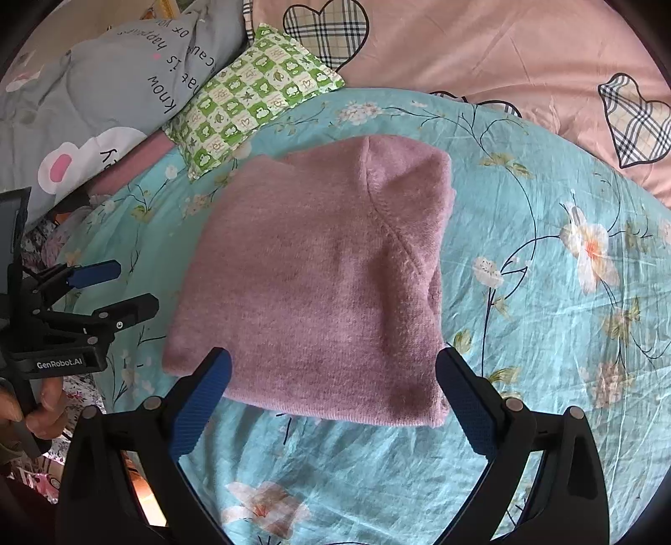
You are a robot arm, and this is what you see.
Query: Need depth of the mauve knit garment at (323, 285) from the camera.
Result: 17.0 cm
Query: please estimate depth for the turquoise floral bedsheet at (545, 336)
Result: 16.5 cm
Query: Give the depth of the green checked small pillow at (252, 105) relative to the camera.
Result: 39.0 cm
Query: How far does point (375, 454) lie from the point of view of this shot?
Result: 14.9 cm
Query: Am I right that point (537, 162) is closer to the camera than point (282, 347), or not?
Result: nope
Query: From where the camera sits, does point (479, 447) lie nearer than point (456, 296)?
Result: yep
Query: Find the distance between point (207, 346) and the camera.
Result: 17.7 cm
